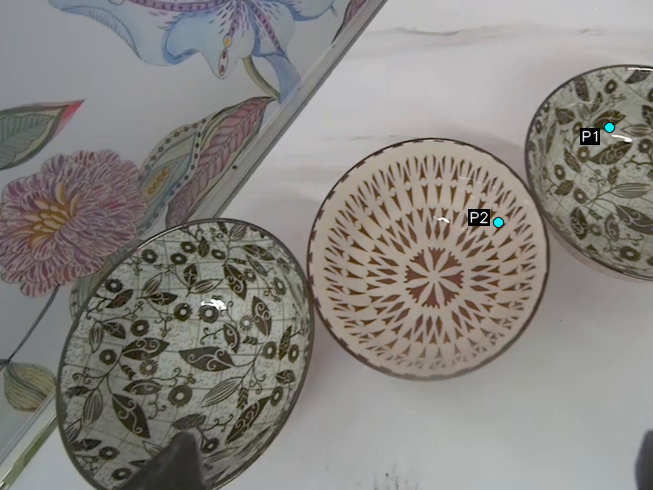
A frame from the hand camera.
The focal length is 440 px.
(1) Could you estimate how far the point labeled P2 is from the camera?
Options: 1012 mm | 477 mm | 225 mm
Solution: 225 mm
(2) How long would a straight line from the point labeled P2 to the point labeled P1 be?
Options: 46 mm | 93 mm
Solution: 93 mm
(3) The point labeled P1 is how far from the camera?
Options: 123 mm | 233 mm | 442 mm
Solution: 233 mm
